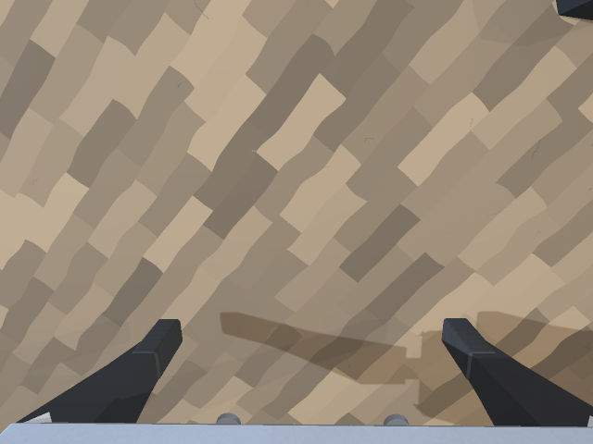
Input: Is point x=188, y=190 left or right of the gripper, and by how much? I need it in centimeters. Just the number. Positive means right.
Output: -4.8
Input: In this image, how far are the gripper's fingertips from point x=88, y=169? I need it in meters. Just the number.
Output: 0.106
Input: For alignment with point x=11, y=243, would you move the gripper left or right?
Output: left
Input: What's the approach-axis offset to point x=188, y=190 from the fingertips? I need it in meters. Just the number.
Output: 0.013
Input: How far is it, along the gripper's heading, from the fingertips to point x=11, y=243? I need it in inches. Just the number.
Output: 0.6
